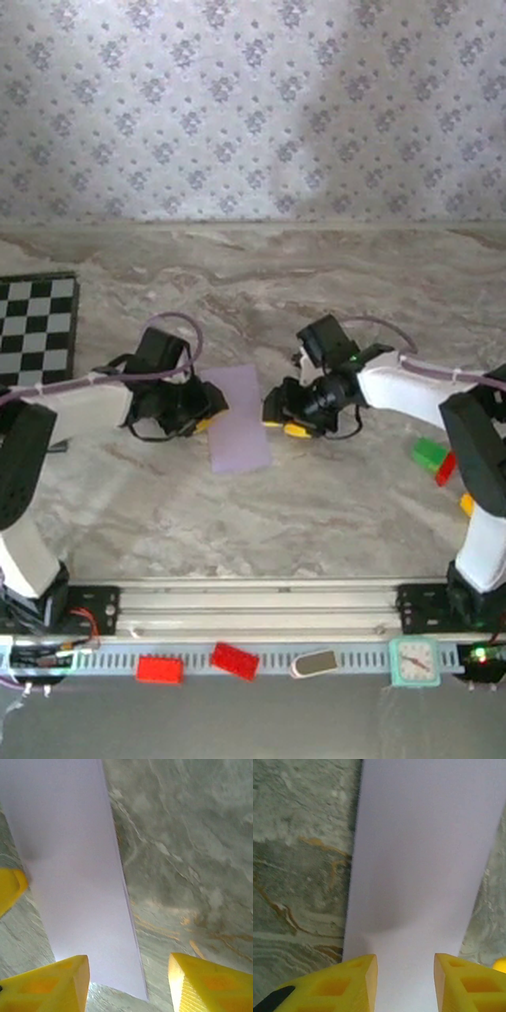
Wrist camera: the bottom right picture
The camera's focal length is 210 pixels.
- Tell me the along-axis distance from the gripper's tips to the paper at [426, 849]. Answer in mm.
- 32mm
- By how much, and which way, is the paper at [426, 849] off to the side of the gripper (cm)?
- Right 1.0cm
